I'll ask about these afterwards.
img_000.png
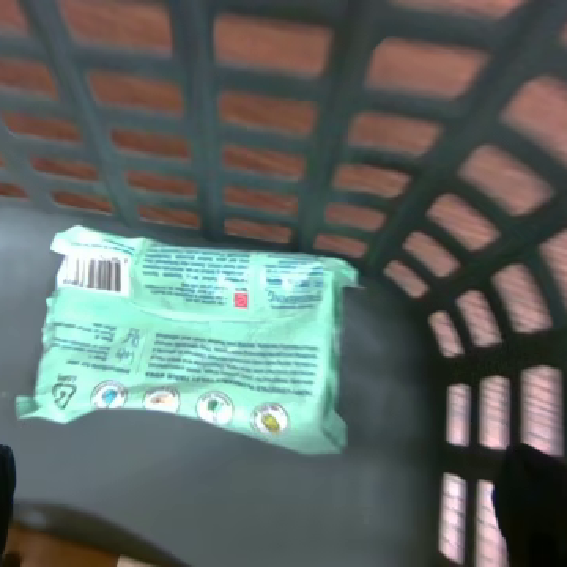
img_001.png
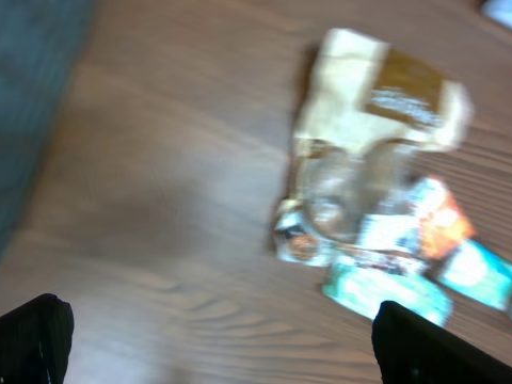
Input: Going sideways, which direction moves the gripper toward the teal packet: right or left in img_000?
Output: left
